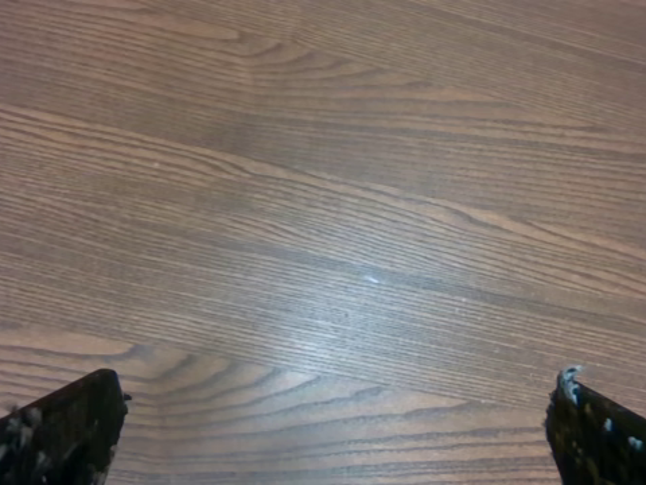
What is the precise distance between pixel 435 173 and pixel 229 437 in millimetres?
270

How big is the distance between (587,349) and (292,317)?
252 millimetres

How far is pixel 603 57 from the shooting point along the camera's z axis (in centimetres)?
45.8

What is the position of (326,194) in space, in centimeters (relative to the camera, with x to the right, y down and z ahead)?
(0.3, -4.0, 36.7)

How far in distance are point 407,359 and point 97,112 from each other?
316mm

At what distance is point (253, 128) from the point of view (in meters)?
0.375

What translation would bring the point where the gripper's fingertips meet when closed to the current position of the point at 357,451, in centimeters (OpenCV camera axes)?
(2.2, 11.8, 21.9)

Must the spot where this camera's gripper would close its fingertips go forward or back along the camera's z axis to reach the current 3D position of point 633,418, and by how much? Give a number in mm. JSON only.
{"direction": "back", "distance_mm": 24}

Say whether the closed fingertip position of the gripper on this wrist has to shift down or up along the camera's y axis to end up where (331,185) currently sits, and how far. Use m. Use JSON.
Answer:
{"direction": "up", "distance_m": 0.082}

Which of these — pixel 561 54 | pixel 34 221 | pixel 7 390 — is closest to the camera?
pixel 7 390

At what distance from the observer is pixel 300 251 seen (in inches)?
13.78

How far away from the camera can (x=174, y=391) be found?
309mm

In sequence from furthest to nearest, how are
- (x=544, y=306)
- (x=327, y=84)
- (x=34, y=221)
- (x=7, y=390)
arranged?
1. (x=327, y=84)
2. (x=544, y=306)
3. (x=34, y=221)
4. (x=7, y=390)

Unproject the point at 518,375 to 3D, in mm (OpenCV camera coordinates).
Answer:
(159, 108, 347)

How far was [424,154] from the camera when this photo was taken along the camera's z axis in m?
0.391

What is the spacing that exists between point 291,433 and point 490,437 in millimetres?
153

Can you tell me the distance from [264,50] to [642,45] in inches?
16.57

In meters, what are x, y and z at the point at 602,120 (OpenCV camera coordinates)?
(0.286, -0.125, 0.433)

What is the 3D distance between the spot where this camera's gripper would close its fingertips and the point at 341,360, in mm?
243

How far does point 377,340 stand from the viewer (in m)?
0.339

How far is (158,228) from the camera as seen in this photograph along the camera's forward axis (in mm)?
339

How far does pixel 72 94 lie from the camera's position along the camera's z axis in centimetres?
36.0

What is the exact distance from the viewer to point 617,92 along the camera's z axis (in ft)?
1.464

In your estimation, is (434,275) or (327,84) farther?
(327,84)

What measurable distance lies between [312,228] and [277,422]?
0.149 meters

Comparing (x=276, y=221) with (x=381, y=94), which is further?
(x=381, y=94)
